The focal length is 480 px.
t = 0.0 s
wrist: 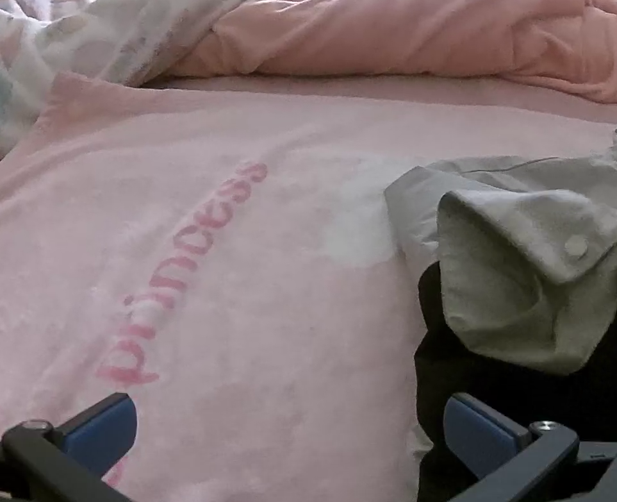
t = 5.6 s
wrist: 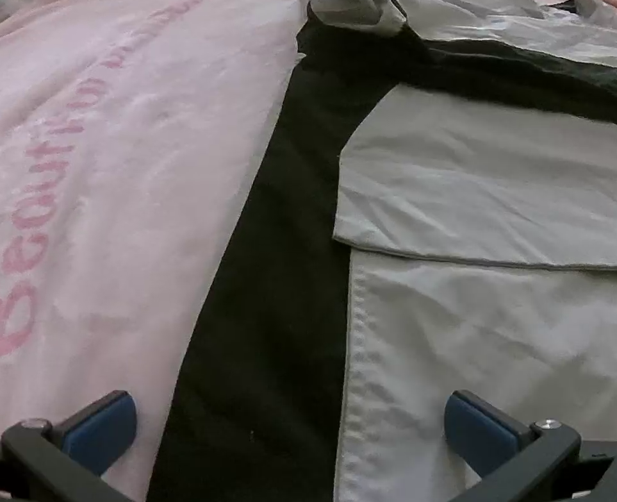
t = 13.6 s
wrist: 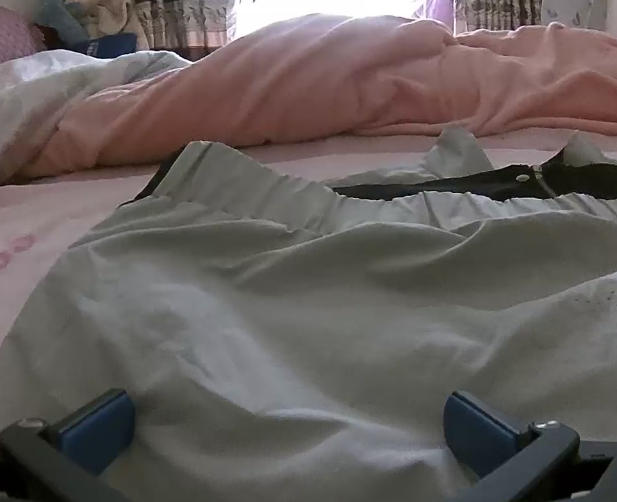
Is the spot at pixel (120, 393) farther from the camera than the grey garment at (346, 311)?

no

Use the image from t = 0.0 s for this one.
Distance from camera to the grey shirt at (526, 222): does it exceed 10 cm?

yes

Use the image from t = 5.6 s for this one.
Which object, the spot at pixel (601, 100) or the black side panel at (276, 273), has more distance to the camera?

The spot at pixel (601, 100) is further away.

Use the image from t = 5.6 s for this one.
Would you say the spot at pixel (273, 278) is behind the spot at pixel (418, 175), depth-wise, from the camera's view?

no

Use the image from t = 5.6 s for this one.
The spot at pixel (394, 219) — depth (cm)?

Maybe 20.5 cm.

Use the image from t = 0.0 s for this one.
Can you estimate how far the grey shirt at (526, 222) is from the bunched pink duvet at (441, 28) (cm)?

It's about 45.8 cm.

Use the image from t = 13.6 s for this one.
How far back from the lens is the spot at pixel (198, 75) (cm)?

Somewhere near 62.7 cm.

